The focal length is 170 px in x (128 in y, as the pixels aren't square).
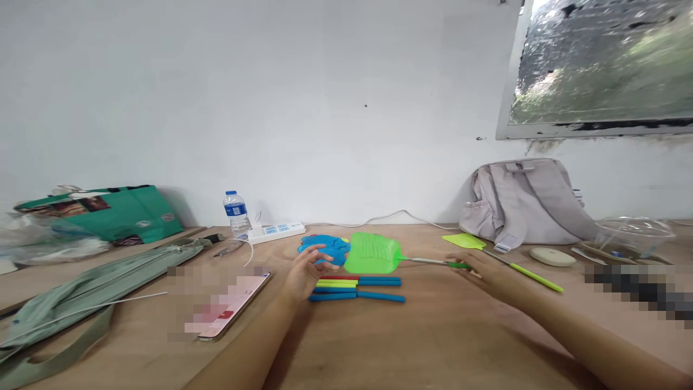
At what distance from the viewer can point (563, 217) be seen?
0.54 metres

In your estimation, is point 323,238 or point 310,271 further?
point 323,238

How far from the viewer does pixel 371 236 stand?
12.98 inches

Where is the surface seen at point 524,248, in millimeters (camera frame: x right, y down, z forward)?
(512, 203, 512)

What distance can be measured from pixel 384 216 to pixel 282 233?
409mm

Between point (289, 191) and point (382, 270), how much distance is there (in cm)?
56.1

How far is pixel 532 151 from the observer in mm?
651

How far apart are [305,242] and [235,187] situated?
0.47 m

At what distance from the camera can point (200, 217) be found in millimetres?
799

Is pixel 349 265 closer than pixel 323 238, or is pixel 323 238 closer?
pixel 349 265

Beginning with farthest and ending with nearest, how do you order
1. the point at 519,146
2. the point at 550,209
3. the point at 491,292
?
the point at 519,146
the point at 550,209
the point at 491,292

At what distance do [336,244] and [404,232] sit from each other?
263 millimetres

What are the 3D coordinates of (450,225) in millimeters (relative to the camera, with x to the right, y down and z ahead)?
(409, 157, 709)

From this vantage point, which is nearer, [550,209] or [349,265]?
[349,265]

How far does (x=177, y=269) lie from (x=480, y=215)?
82.6 centimetres

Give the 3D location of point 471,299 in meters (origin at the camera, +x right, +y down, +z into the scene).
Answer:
(0.237, 0.268, 0.340)

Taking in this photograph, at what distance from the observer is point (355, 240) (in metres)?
0.33

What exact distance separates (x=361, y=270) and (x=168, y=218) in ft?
2.83

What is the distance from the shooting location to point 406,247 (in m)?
0.53

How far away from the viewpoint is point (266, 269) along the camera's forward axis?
45.5cm

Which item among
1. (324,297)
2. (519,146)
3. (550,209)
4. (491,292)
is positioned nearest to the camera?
(491,292)

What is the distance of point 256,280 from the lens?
39.6 centimetres

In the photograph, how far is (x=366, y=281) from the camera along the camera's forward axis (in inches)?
15.04
